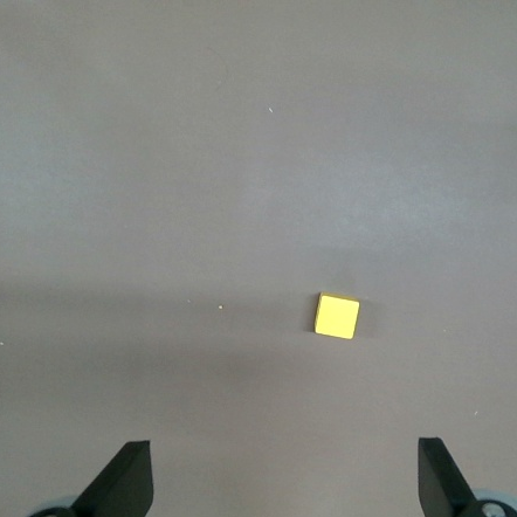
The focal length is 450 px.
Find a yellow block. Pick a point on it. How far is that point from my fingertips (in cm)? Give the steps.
Where the fingertips would meet: pixel (285, 447), depth ~ 16.4 cm
Yellow block: pixel (337, 310), depth ~ 58.0 cm
Forward = object depth - fingertip depth = 58.0 - 16.4 = 41.6 cm
Right of the fingertips ~ 3.9 cm
Down from the fingertips ~ -2.4 cm
Total distance = sqrt(forward**2 + right**2 + down**2) = sqrt(41.6**2 + 3.9**2 + (-2.4)**2) = 41.9 cm
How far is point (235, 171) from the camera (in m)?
0.610
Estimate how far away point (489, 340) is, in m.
0.636
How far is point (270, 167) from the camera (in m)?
0.609
